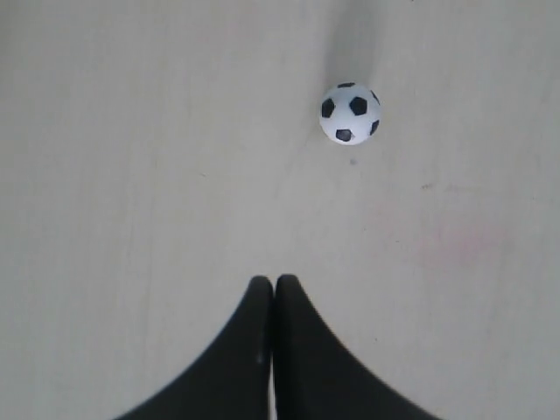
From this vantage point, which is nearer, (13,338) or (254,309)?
(254,309)

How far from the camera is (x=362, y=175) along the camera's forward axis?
0.893 ft

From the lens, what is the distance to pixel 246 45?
10.19 inches

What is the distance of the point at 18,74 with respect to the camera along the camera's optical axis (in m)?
0.241

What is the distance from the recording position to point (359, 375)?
0.072 metres

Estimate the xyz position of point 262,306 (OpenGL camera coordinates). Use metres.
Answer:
(-0.004, -0.025, -0.096)

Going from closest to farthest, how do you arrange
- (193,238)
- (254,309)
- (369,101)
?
(254,309), (369,101), (193,238)

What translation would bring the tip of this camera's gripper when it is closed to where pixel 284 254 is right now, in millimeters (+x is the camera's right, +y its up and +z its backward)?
(4, -6, -146)

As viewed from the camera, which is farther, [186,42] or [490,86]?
[490,86]

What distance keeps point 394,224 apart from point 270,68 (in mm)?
125

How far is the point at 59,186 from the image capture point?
9.68 inches

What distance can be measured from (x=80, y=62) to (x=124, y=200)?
0.267 feet

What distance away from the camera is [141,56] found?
250 mm

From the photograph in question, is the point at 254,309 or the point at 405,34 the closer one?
the point at 254,309

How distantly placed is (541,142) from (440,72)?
8.5 cm

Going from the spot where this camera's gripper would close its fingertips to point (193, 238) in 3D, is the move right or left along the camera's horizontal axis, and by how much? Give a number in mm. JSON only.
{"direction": "left", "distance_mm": 50}

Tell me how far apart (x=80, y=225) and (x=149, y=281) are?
5.0 cm

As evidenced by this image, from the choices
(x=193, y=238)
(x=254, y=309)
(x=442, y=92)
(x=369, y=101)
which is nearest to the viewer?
(x=254, y=309)

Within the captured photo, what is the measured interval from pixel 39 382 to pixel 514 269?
0.302 metres

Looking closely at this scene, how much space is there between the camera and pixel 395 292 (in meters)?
0.278

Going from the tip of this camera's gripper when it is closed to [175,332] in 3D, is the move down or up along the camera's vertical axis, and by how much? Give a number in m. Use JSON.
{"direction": "down", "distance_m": 0.051}

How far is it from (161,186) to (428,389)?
0.703 feet

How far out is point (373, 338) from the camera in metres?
0.277

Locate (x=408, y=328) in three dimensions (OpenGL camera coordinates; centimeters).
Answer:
(8.3, -8.8, -28.0)

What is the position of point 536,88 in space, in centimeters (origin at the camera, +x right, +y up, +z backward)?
(17.1, 6.9, -28.9)

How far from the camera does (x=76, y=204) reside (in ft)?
0.812

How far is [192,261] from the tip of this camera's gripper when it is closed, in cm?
14.7
